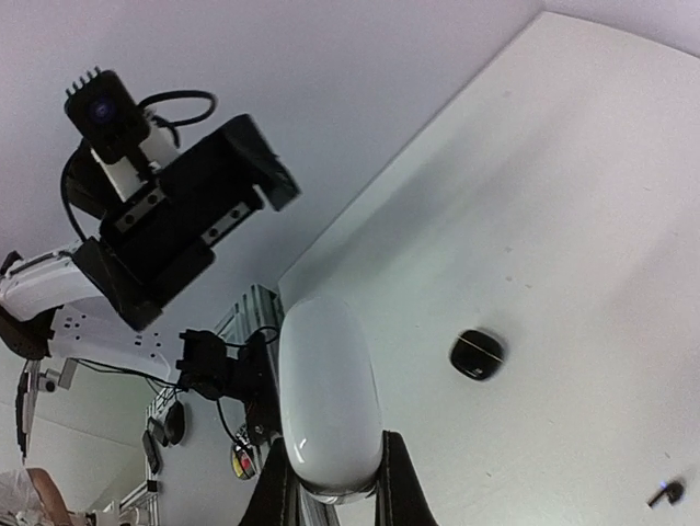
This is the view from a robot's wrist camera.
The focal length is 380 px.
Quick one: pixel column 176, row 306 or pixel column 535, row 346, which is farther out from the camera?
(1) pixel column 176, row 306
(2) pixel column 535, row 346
1
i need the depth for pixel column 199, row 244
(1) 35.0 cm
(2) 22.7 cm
2
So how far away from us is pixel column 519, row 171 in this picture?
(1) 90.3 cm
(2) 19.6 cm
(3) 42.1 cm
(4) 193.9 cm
3
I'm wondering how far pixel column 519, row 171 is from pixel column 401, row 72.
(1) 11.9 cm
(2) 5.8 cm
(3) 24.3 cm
3
